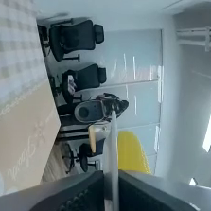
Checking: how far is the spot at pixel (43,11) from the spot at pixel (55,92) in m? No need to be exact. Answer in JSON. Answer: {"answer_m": 1.5}
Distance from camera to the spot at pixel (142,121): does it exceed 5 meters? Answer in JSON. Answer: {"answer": false}
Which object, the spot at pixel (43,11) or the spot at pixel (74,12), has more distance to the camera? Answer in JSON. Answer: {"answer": "spot at pixel (74,12)"}
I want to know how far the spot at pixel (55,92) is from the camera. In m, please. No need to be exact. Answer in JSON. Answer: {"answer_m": 2.6}
